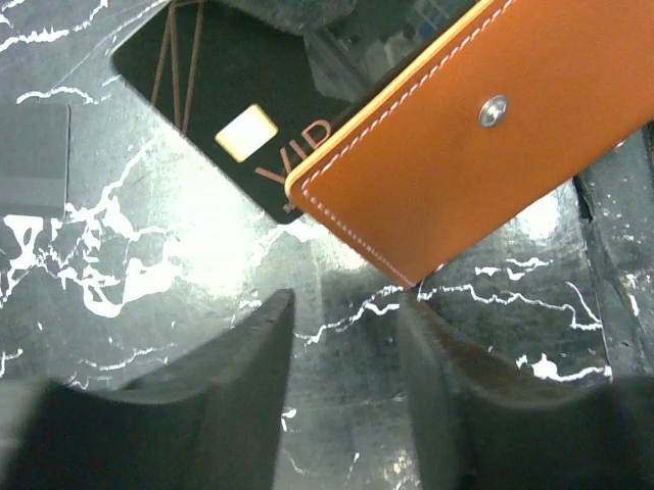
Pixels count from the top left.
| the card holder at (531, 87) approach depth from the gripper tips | 0.018 meters |
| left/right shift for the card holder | right: 0.047 meters |
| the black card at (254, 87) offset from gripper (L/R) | left: 0.017 meters |
